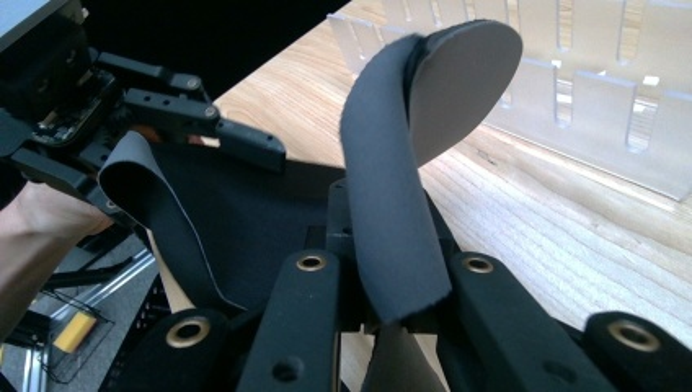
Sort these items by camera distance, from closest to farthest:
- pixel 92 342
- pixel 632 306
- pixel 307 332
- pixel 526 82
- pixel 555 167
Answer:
pixel 307 332 → pixel 632 306 → pixel 526 82 → pixel 555 167 → pixel 92 342

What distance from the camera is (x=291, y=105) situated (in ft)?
1.260

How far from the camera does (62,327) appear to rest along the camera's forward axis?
1.450 m

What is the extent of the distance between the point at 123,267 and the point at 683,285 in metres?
1.839

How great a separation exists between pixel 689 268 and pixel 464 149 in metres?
0.139

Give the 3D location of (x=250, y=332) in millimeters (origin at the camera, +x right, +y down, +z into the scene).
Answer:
(-17, 25, 65)

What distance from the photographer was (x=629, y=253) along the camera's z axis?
7.16 inches

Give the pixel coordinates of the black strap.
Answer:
(387, 203)

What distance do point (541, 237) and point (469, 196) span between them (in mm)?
50

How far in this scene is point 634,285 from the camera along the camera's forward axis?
173 millimetres

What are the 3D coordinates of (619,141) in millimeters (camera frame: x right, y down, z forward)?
(149, -30, 188)

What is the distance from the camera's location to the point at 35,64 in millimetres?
169

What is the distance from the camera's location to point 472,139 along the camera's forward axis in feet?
0.863

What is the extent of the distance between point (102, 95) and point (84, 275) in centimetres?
168.2

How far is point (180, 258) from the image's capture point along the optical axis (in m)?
0.152

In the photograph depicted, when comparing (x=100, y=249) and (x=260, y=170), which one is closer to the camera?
(x=260, y=170)

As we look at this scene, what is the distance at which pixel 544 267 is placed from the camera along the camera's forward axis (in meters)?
0.193

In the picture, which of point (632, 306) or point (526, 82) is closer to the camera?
point (632, 306)
